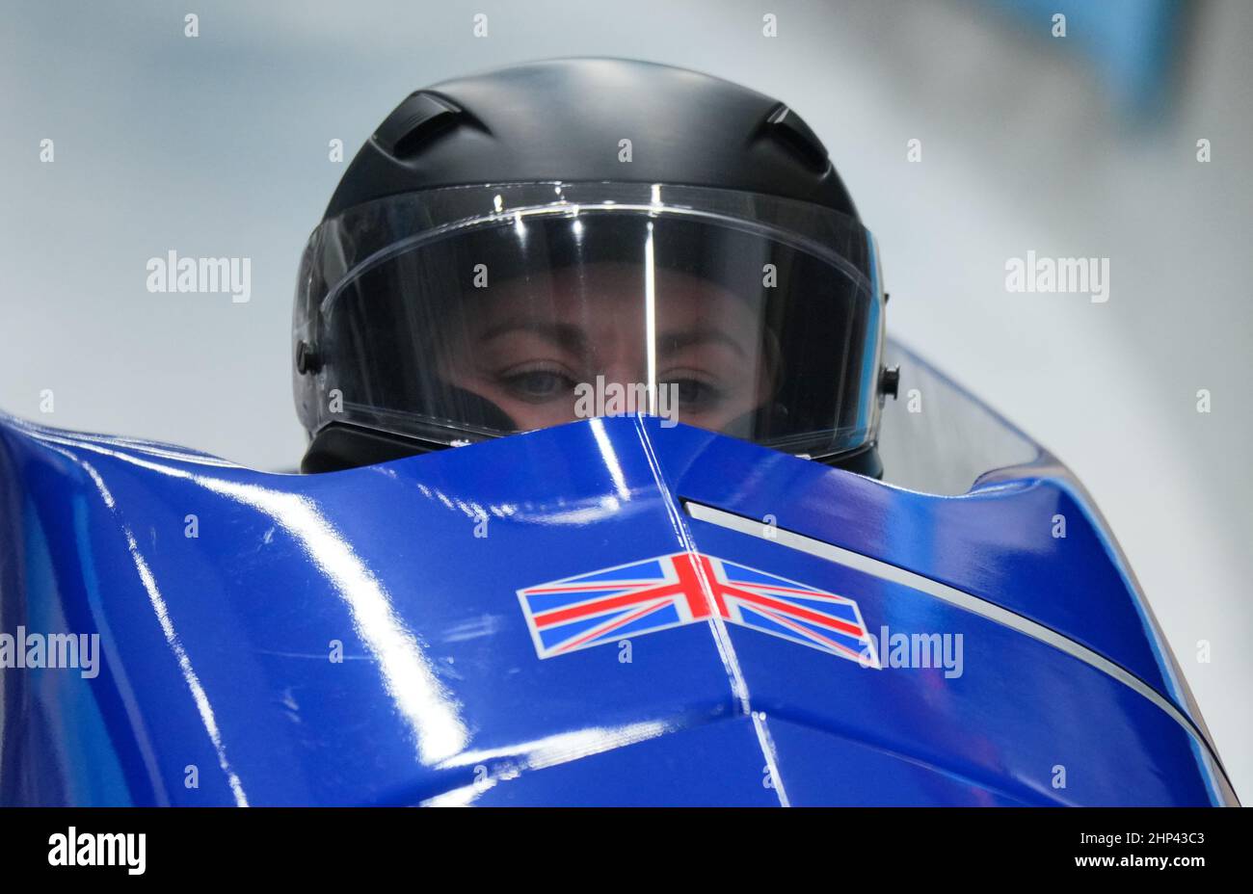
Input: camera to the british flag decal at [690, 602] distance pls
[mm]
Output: 726 mm
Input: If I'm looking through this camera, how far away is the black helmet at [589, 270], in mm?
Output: 932 mm
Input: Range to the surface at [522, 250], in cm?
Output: 94.3 cm
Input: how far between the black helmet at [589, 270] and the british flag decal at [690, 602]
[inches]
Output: 9.8 in
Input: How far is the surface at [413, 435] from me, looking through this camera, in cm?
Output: 93.1 cm
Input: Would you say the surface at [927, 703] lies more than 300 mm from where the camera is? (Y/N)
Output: Y
